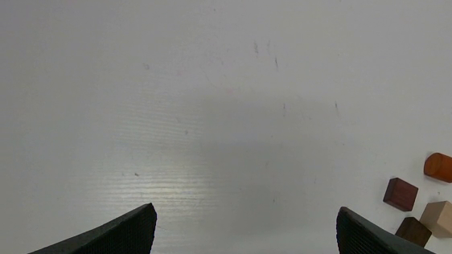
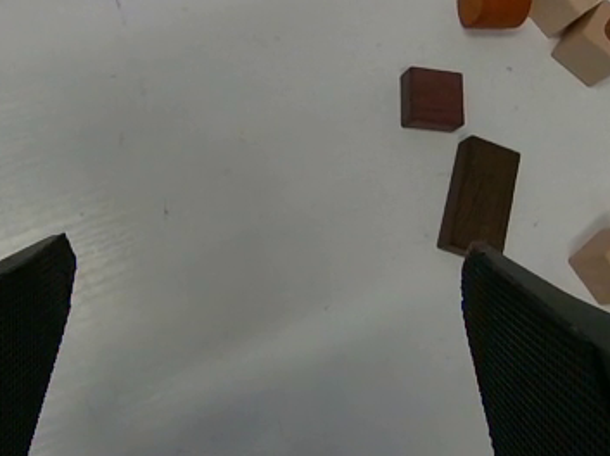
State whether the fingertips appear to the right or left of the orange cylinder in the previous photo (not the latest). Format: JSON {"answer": "left"}
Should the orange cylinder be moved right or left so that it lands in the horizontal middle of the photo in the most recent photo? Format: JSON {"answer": "left"}
